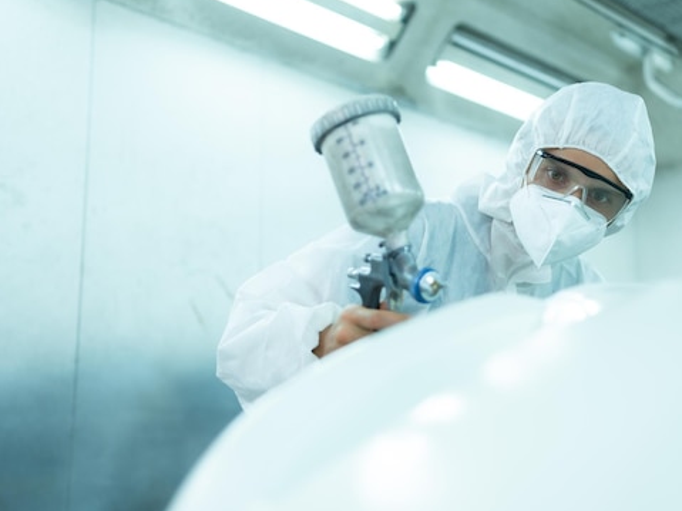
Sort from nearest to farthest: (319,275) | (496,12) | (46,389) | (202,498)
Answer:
(202,498) < (319,275) < (46,389) < (496,12)

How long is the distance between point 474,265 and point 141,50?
1.08 metres

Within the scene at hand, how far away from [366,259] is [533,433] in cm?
56

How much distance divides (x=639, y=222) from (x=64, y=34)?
2.73 metres

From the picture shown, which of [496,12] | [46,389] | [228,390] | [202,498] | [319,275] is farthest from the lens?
[496,12]

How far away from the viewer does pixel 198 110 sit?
2019 millimetres

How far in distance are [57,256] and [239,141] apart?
2.11 ft

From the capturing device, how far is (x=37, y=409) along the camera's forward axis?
1.64m

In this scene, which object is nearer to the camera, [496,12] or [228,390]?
[228,390]

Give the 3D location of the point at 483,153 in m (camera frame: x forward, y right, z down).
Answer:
(2.82, 0.57, -0.41)

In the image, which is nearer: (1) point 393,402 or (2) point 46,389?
(1) point 393,402

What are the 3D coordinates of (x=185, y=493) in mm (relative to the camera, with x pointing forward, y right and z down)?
(468, -101, 155)

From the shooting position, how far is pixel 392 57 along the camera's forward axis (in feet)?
7.78

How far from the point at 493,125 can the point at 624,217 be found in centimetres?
136

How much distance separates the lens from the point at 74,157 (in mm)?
1762

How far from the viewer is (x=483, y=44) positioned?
247 centimetres

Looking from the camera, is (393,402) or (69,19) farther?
(69,19)

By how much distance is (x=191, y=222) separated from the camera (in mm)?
1967

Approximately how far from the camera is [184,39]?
6.60 ft

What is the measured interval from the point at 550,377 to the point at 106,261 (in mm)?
1510

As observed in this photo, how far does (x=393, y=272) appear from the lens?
2.98 feet

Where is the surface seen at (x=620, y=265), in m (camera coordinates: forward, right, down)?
(3.33, 1.33, 0.05)

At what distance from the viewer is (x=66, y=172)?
5.72ft
